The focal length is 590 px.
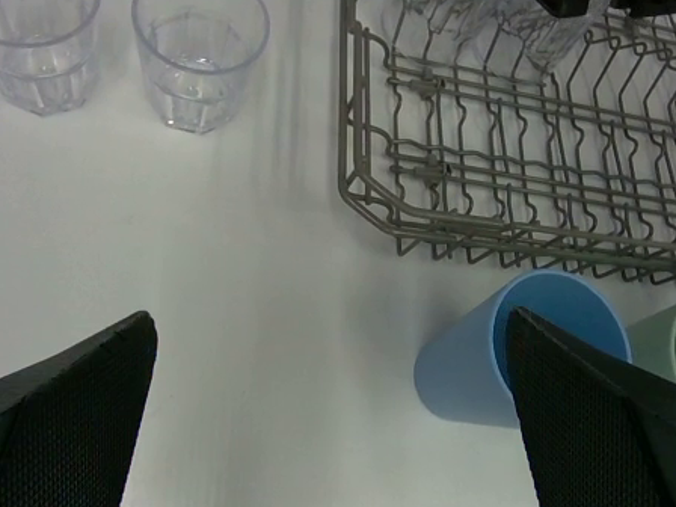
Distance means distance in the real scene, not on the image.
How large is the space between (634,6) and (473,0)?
0.377ft

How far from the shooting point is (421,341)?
1.403 feet

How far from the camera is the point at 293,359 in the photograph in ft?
1.304

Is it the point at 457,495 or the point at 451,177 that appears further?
the point at 451,177

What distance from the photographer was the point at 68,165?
0.396 meters

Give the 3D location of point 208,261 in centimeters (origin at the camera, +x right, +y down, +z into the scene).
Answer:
(-8.8, 0.6, 40.2)

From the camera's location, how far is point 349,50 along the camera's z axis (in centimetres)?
49.1

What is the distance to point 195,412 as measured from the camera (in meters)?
0.370

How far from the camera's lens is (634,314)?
0.487 m

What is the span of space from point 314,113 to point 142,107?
0.423ft

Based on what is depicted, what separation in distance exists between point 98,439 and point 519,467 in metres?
0.369

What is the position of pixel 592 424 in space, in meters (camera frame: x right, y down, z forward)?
(0.042, 0.028, 0.098)

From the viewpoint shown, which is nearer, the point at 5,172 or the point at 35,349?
the point at 35,349

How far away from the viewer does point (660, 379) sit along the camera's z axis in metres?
0.099

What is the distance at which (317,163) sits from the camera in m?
0.450

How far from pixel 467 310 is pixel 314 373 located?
0.419 ft

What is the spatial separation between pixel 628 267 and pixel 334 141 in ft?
0.884

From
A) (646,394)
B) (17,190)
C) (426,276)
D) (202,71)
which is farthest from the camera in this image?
(426,276)

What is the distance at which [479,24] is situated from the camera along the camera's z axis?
1.576 feet

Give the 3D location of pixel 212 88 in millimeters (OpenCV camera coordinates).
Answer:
(-79, -103, 367)

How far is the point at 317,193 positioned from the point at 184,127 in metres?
0.107

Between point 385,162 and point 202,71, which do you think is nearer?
point 202,71

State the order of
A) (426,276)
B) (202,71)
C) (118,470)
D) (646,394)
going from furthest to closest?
1. (426,276)
2. (202,71)
3. (118,470)
4. (646,394)
